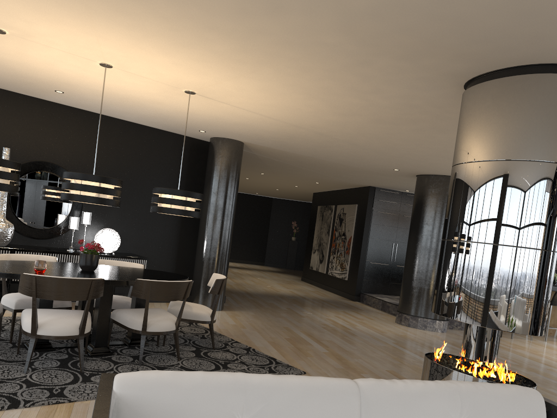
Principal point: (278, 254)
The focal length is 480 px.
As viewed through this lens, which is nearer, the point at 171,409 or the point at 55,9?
the point at 171,409

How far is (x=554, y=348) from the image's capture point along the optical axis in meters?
8.32

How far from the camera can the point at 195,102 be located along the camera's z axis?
5.52 metres

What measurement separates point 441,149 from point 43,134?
5.33 meters

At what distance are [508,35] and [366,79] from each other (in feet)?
4.26

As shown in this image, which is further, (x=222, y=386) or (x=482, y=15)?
(x=482, y=15)

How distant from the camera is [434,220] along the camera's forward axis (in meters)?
8.42

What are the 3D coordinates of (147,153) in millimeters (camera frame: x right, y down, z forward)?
(-2024, -1568, 7398)

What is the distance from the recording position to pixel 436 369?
3.70 meters

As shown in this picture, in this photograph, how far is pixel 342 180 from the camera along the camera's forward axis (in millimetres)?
10978

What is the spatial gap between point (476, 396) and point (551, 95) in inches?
88.4

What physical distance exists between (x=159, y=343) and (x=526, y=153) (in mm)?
3909

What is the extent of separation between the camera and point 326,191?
1378 centimetres

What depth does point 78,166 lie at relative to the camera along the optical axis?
679 centimetres

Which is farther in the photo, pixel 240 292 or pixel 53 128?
pixel 240 292

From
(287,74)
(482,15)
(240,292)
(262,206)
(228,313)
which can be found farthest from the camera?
(262,206)

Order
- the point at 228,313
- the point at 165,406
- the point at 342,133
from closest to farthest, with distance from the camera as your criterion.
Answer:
the point at 165,406, the point at 342,133, the point at 228,313

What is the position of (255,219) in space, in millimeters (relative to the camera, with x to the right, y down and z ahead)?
(-911, -1396, 18927)

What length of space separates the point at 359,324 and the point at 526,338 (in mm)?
3396

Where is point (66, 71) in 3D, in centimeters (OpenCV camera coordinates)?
(-218, -189, 493)

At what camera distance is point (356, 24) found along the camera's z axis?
304cm

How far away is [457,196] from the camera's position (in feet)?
12.1

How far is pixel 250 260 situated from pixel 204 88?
1422 cm
